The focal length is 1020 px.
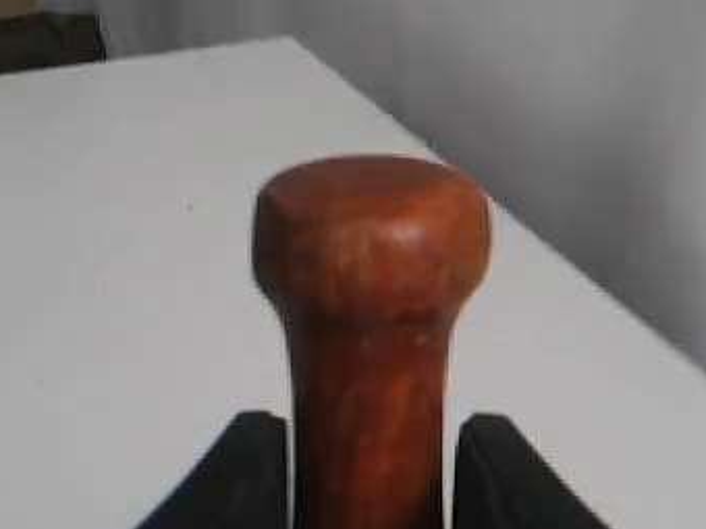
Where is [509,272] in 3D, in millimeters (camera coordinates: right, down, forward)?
(105, 6, 682)

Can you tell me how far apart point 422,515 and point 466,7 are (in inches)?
32.88

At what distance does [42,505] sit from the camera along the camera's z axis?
1.615 feet

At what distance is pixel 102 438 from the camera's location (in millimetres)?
532

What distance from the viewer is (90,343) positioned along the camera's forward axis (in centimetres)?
60.5

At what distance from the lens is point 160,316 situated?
0.63 meters

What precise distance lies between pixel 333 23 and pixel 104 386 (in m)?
0.73

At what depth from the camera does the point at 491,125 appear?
903 mm

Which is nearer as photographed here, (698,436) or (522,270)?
(698,436)

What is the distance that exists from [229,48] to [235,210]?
1.188 feet

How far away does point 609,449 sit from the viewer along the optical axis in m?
0.53

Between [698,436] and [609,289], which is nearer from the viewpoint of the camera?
[698,436]

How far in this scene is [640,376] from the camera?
1.927 ft

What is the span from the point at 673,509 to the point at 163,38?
1829 mm

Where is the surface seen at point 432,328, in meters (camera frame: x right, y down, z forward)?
(0.008, 0.007, 0.105)

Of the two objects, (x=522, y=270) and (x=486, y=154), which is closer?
(x=522, y=270)

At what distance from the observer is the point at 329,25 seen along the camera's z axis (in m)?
1.22

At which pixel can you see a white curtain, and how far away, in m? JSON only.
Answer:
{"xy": [630, 7], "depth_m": 0.698}
